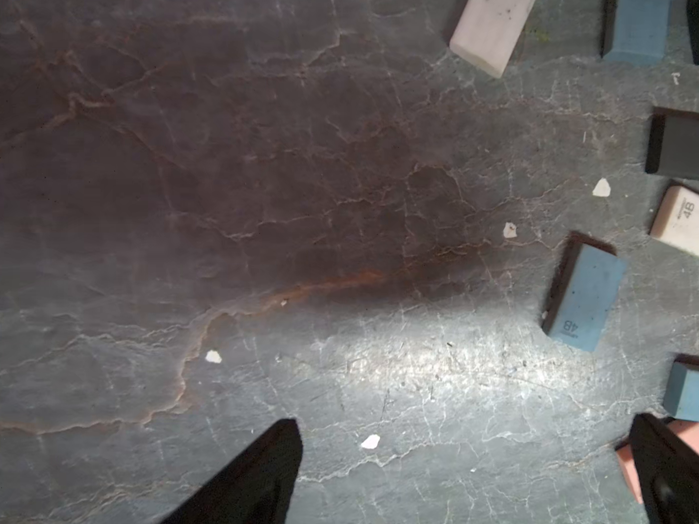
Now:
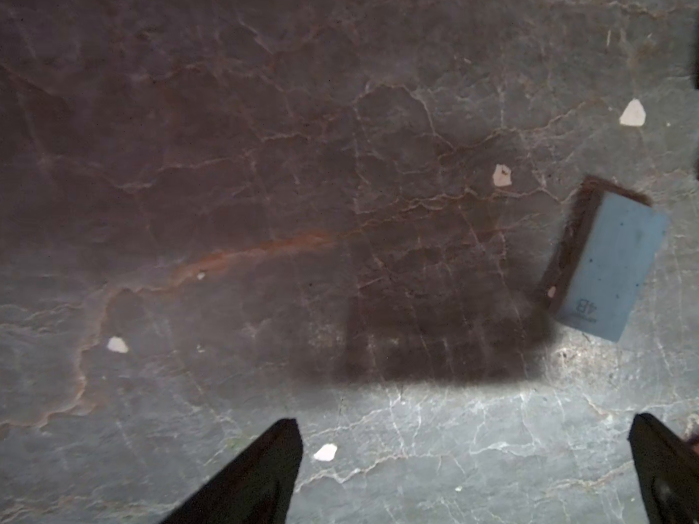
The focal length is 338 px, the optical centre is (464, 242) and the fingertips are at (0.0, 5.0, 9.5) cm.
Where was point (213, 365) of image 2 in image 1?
[287, 372]
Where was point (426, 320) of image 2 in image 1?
[452, 336]
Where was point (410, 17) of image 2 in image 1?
[447, 121]
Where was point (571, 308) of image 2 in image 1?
[560, 327]
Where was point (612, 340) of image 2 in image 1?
[589, 351]
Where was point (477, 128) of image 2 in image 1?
[492, 197]
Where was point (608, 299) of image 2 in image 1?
[586, 320]
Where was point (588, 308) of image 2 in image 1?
[571, 327]
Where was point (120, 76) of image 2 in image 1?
[236, 157]
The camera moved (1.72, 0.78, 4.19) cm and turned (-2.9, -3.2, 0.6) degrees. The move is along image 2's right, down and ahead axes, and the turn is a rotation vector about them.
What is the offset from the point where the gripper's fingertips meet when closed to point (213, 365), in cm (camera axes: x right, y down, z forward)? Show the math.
Match in image 1: (287, 372)
Lens distortion: small
Corrected for the turn = (287, 372) rotated by (2.9, 3.2, -0.6) degrees = (314, 351)
Shift in x = 314 - 213 = 101 px
Pixels from centre = 314 - 464 = -150 px
Depth = (focal length * move right - pixels from centre * move ahead) / shift = (338 * 1.72 - (-150) * 4.19) / 101 = (581.36 - (-628.5)) / 101 = 1209.86 / 101 = 12.0 cm
Right of the camera ~ -9.0 cm
Down from the camera ~ 4.1 cm
Offset = (right, down, depth) - fingertips = (-9.0, 4.1, 12.0) - (0.0, 5.0, 9.5) = (-9.0, -0.9, 2.5) cm
If I closed now, would that point be between the fingertips? no
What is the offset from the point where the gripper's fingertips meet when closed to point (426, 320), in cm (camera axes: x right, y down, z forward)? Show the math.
Match in image 1: (452, 336)
Lens distortion: small
Corrected for the turn = (452, 336) rotated by (2.9, 3.2, -0.6) degrees = (472, 318)
Shift in x = 472 - 426 = 46 px
Pixels from centre = 472 - 464 = 8 px
Depth = (focal length * move right - pixels from centre * move ahead) / shift = (338 * 1.72 - 8 * 4.19) / 46 = (581.36 - 33.52) / 46 = 547.84 / 46 = 11.9 cm
Right of the camera ~ -1.4 cm
Down from the camera ~ 2.6 cm
Offset = (right, down, depth) - fingertips = (-1.4, 2.6, 11.9) - (0.0, 5.0, 9.5) = (-1.4, -2.4, 2.4) cm
If I closed now, would that point be between the fingertips? no
